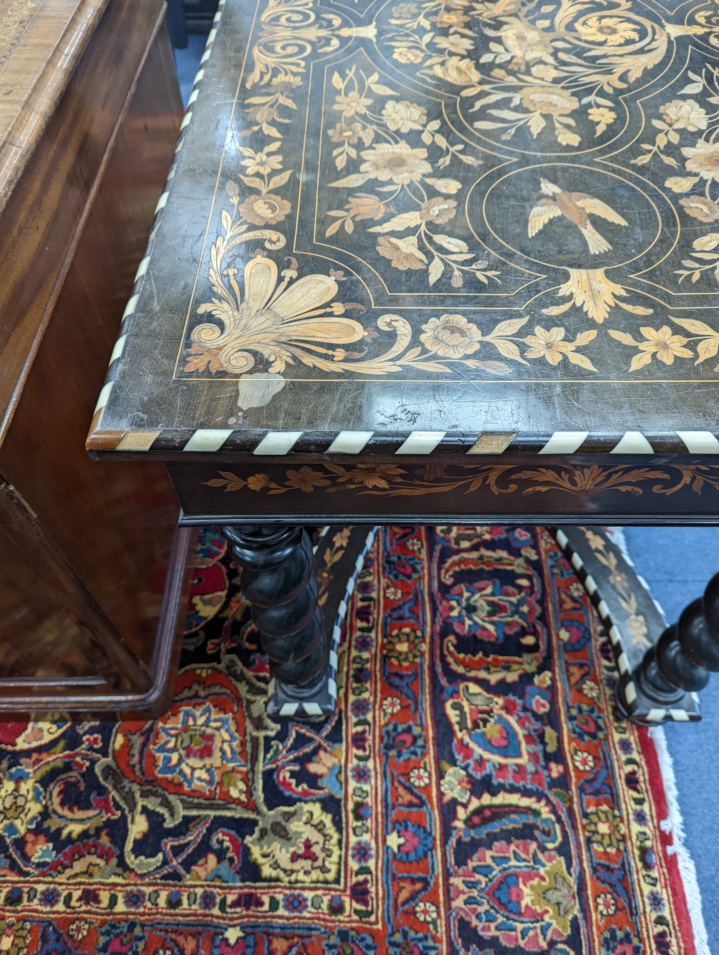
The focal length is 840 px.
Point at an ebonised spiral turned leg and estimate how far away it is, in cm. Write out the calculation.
Pixel: (284, 612)
Opposite edges: (265, 524), (308, 715)
Size in pixels = √((308 − 265)² + (715 − 524)²) = 196 px
Real size ≈ 28.0 cm
Depth = focal length × real size / size in pixels = 840 × 28.0 / 196 = 120.0 cm
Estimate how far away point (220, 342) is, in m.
0.95
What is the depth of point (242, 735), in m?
1.43
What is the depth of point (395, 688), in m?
1.48
